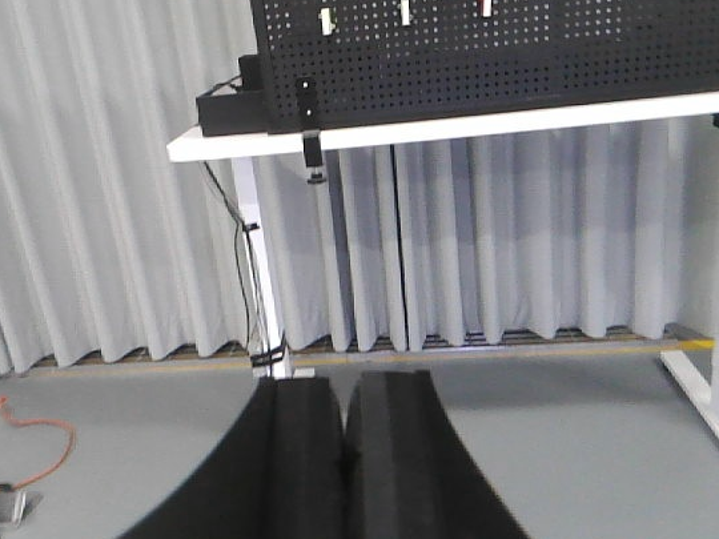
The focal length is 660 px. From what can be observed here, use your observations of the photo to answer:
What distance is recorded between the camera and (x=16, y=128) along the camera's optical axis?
186.2cm

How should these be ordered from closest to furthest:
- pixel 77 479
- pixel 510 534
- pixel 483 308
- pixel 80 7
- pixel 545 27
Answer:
pixel 510 534 < pixel 545 27 < pixel 77 479 < pixel 80 7 < pixel 483 308

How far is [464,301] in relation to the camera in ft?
6.462

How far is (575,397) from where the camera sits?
172.7 cm

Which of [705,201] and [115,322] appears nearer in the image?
[705,201]

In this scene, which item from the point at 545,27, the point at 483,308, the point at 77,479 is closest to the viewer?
the point at 545,27

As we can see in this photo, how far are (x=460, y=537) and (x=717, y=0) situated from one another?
3.810 ft

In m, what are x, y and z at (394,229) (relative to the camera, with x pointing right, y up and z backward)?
(0.100, 0.113, -1.856)

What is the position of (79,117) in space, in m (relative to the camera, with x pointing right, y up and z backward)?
(-0.801, 0.434, -1.851)

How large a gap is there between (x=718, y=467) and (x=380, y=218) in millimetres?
996

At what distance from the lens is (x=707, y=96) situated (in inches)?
41.10

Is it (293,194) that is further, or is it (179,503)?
(293,194)

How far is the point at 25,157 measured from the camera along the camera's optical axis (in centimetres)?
189.5

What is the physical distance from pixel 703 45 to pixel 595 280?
0.957 metres

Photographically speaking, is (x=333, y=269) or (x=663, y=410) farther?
(x=333, y=269)

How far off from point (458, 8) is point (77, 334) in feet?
5.388

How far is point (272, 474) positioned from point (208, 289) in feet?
6.458

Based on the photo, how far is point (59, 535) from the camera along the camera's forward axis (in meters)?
1.413

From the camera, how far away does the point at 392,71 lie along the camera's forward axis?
1062 millimetres

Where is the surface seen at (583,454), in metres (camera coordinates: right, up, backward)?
(0.507, -0.419, -1.517)

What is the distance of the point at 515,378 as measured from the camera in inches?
72.17

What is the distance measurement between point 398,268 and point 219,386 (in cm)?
62.8

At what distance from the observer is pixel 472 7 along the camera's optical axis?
1023 millimetres
